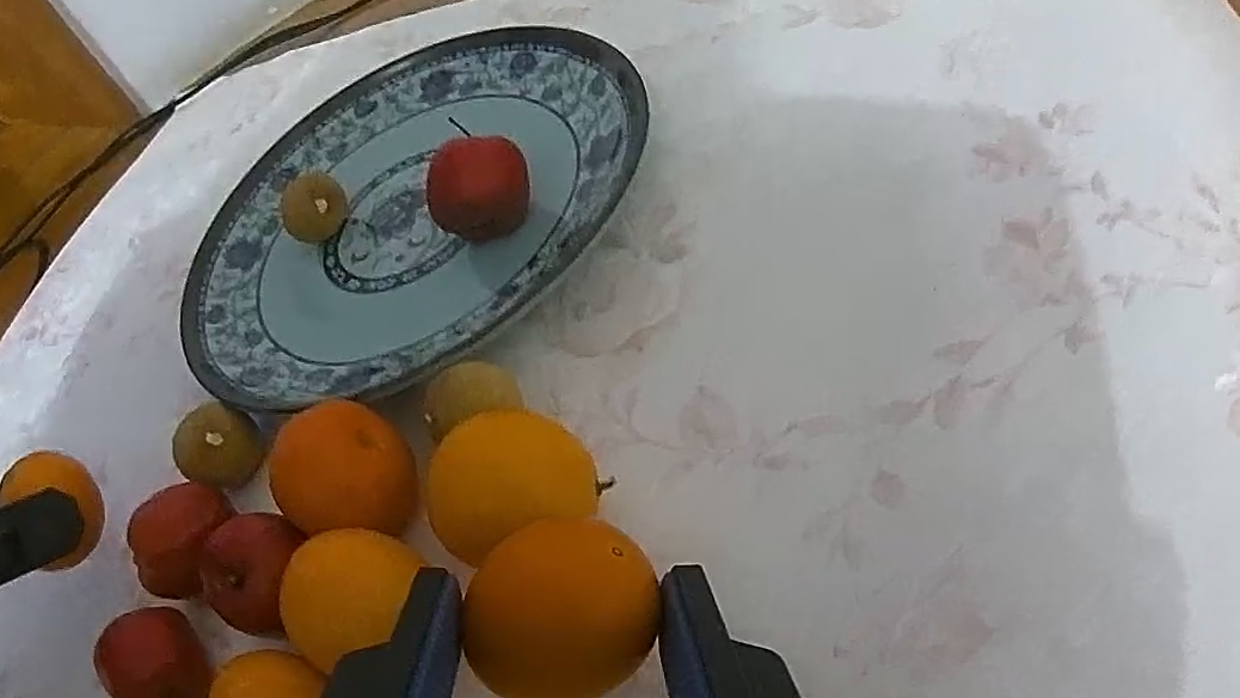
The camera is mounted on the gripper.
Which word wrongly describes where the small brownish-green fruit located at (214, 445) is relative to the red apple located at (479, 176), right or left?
right

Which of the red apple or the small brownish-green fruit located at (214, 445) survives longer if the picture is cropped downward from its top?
the small brownish-green fruit

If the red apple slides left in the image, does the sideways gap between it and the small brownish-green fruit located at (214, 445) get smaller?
yes

